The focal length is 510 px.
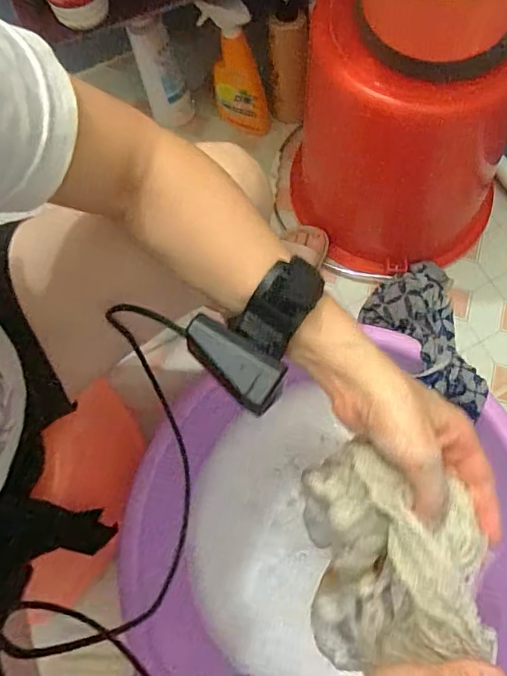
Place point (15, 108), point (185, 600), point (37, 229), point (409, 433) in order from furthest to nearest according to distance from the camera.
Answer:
point (185, 600)
point (37, 229)
point (409, 433)
point (15, 108)

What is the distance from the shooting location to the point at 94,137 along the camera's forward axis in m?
0.30

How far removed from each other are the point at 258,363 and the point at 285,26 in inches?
26.32

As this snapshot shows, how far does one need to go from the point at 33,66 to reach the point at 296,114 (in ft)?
2.40

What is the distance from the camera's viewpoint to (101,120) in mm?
291

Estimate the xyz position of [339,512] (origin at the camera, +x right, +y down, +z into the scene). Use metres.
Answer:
(0.062, 0.118, 0.376)

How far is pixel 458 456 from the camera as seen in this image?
0.34m

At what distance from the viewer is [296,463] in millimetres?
731

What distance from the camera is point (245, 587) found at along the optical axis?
2.217 ft

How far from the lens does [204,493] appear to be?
739 mm

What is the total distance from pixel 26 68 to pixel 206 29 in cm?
61.3

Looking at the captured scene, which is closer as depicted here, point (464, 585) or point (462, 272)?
point (464, 585)

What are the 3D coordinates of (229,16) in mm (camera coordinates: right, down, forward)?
(-37, -476, 701)

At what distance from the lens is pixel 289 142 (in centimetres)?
92.9

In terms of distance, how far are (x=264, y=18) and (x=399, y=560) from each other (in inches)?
29.92

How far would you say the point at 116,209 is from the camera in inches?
12.92

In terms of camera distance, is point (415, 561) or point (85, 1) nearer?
point (415, 561)

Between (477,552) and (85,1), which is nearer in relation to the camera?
(477,552)

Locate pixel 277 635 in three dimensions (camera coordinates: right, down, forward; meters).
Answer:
(0.032, 0.326, 0.643)

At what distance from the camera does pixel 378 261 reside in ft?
2.68

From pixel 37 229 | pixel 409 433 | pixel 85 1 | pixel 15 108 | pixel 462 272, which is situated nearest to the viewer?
pixel 15 108

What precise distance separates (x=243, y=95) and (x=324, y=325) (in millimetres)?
675

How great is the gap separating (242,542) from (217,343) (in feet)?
1.47
